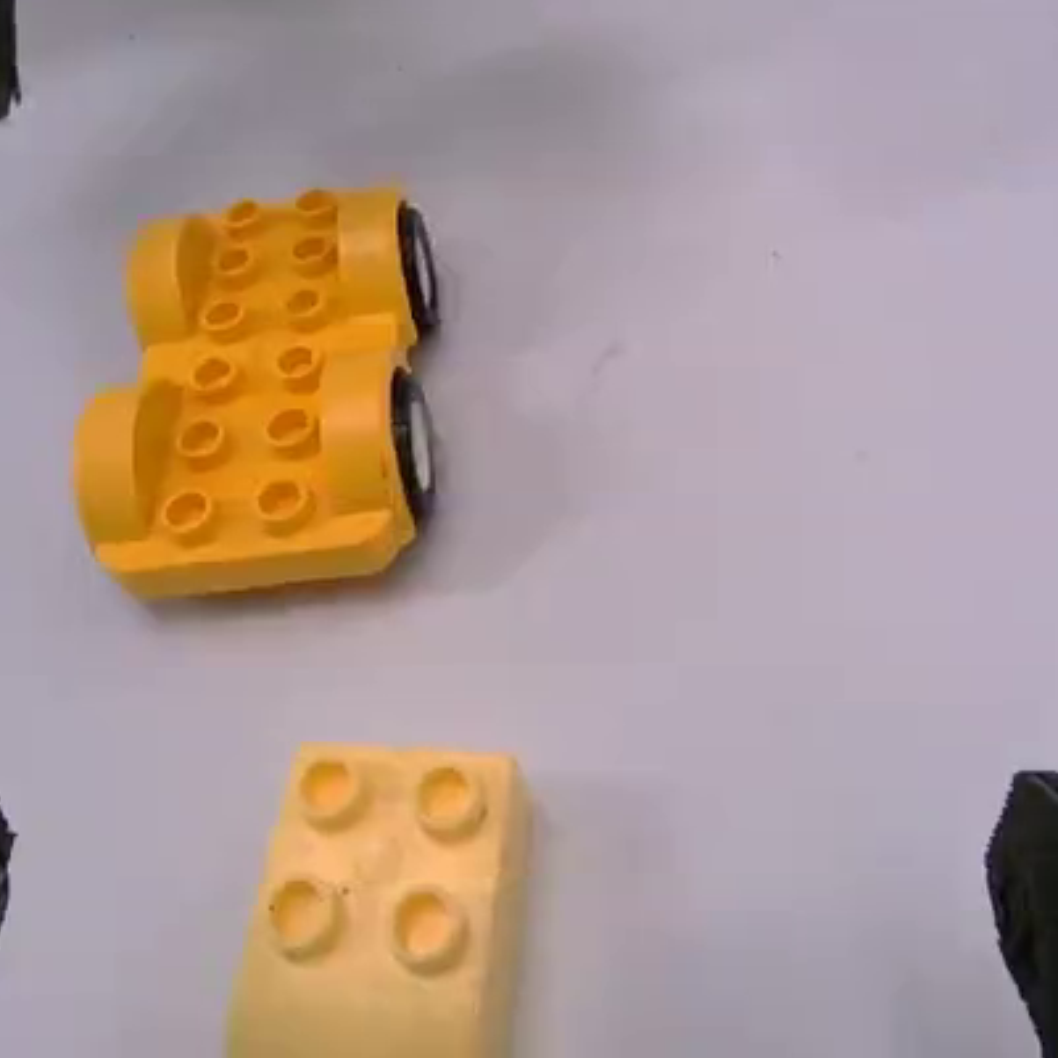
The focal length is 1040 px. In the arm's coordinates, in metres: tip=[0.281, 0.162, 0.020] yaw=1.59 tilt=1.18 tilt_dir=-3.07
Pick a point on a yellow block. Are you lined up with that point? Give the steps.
Yellow block: at (423, 856)
Spot straight below the gripper: (569, 1010)
Error right in the image ≈ -0.017 m
Error up in the image ≈ 0.014 m
Image right, in the arm's axes = (cos(yaw), sin(yaw)) = (cos(1.59), sin(1.59)) = (-0.019, 1.000)
Image up, in the arm's axes = (-sin(yaw), cos(yaw)) = (-1.000, -0.019)
Move = error right × image right + error up × image up = -0.017 × (-0.019, 1.000) + 0.014 × (-1.000, -0.019) = (-0.014, -0.017) m
Target = tip + move = (0.281, 0.162) + (-0.014, -0.017) = (0.267, 0.145) m
Distance to move = √((-0.014)² + (-0.017)²) = 0.022 m
Lined up (within 0.02 m)? 0.022 ≥ 0.02, so no
